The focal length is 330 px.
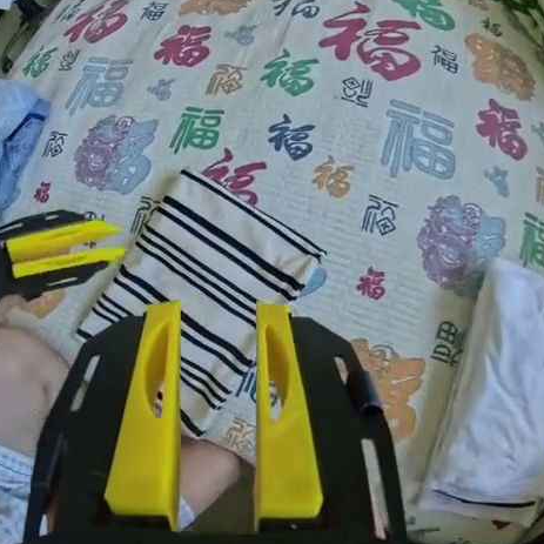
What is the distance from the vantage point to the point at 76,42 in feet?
1.872

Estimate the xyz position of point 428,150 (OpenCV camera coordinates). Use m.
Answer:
(0.250, -0.194, 0.485)

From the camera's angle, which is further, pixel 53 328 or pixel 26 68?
pixel 26 68

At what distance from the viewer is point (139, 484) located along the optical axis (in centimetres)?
5.4

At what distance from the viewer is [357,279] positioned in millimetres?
459

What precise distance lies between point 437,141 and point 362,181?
0.157 metres

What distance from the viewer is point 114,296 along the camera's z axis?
0.455 m

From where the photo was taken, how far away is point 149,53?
548 mm

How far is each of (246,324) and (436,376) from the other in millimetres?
285

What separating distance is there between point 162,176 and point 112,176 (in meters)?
0.096

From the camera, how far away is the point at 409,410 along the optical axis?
0.426 metres

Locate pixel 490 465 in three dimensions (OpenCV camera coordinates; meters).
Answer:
(0.308, 0.245, 0.345)

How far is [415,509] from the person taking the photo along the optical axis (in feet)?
1.313

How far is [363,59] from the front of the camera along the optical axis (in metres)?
0.515

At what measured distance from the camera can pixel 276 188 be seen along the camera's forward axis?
0.485 metres

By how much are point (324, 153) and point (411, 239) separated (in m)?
0.179

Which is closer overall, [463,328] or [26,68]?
[463,328]

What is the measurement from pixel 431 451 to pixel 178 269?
1.505 feet

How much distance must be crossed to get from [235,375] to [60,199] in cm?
43.9

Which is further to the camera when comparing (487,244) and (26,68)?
(26,68)

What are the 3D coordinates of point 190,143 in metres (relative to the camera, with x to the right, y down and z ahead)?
(-0.126, -0.211, 0.508)
